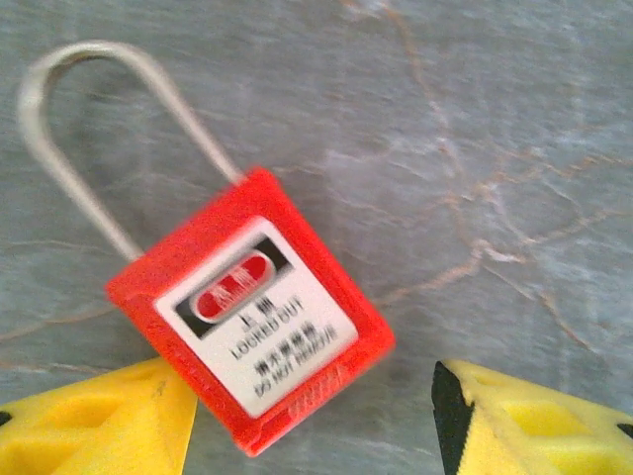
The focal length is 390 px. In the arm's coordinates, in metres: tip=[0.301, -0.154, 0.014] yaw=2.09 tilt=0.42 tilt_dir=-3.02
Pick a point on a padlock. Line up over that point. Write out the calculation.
Padlock: pixel (252, 328)
Spot straight below the gripper: (316, 382)
Gap right in the image ≈ -0.015 m
Gap up in the image ≈ 0.019 m
Image right, in the arm's axes = (cos(yaw), sin(yaw)) = (cos(2.09), sin(2.09)) = (-0.496, 0.868)
Image up, in the arm's axes = (-sin(yaw), cos(yaw)) = (-0.868, -0.496)
Move = gap right · image right + gap up · image up = -0.015 · (-0.496, 0.868) + 0.019 · (-0.868, -0.496) = (-0.009, -0.022) m
Goal = tip + move = (0.301, -0.154) + (-0.009, -0.022) = (0.292, -0.176) m
Distance to move = √((-0.009)² + (-0.022)²) = 0.024 m
Lined up before the move (within 0.02 m)? 0.024 ≥ 0.02, so no
